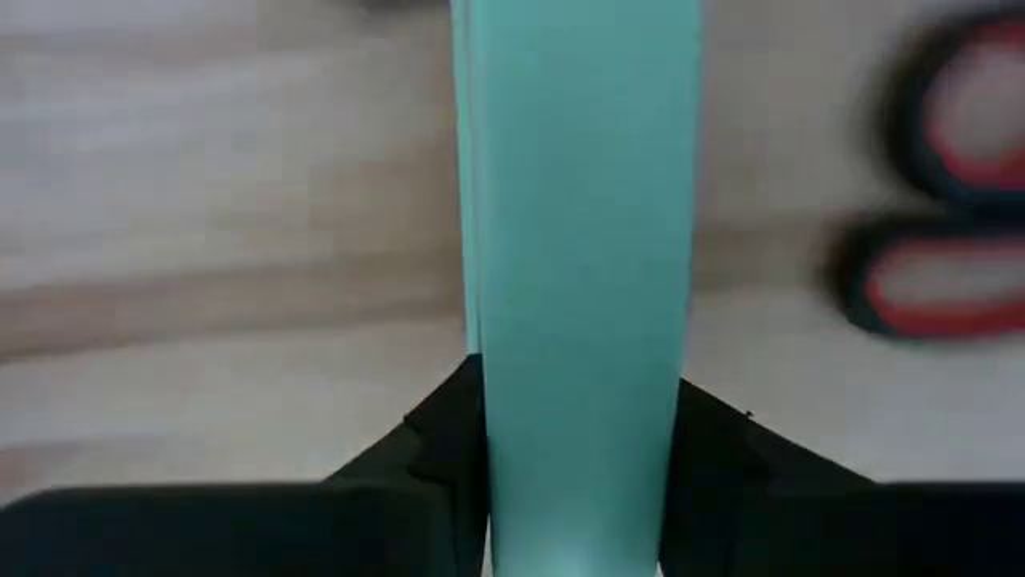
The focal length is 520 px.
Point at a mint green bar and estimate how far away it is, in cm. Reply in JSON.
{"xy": [578, 101], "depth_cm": 6.5}
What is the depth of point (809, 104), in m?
0.12
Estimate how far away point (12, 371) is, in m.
0.15
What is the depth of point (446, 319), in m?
0.14
